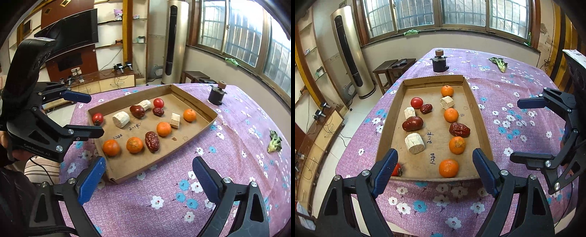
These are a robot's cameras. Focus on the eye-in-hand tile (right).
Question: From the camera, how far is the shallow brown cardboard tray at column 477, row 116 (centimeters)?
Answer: Looks like 22.2 cm.

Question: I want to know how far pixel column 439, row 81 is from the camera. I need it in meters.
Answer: Roughly 0.317 m from the viewpoint.

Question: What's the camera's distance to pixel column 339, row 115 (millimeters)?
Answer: Looks like 1052 mm.

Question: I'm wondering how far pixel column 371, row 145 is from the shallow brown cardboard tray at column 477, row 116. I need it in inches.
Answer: About 9.1 in apart.

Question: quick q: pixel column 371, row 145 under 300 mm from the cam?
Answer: yes

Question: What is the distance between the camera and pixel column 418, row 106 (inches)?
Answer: Somewhere near 10.3 in.

